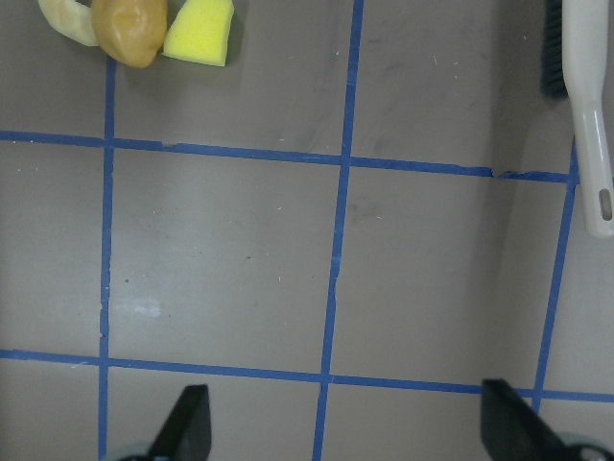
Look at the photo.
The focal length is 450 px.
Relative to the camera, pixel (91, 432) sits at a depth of 504 millimetres.
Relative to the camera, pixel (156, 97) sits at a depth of 452 millimetres.
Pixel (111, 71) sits 450 millimetres from the camera.
